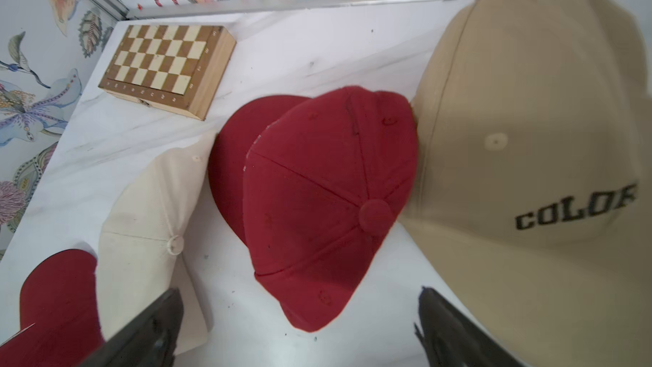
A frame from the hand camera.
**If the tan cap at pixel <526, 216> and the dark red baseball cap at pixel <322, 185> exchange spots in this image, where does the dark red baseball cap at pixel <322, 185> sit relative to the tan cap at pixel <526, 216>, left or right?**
right

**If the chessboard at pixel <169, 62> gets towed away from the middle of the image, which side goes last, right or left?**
right

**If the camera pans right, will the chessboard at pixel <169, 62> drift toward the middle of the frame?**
no

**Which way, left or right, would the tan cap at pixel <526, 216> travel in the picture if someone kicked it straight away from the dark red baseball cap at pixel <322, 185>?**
right

